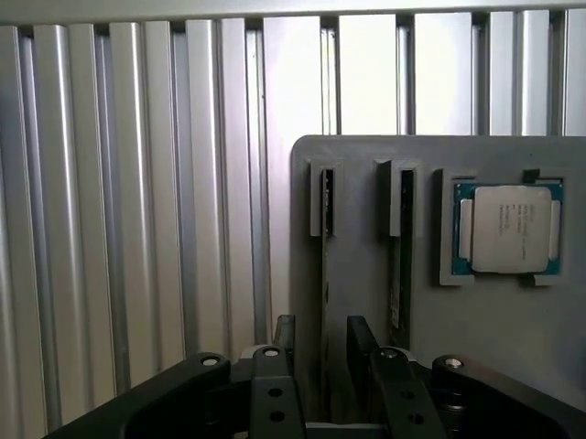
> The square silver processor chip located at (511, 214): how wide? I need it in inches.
1.5 inches.
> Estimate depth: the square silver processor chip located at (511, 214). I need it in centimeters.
17.2 centimeters.
